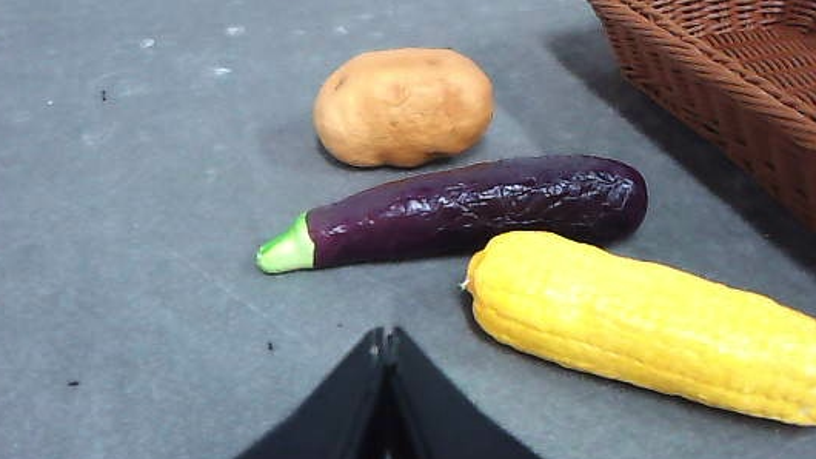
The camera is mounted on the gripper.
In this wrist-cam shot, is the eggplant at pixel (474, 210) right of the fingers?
Yep
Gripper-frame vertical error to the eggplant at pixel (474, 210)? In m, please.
0.031 m down
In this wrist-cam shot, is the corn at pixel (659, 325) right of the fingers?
Yep
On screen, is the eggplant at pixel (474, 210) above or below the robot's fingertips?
Above
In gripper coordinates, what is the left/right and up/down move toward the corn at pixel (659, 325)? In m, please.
0.089 m right and 0.043 m down
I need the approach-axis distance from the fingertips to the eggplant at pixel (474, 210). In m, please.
About 0.159 m
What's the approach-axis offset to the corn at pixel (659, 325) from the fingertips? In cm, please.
About 8.4 cm
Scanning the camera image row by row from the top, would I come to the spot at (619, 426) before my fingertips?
Nope
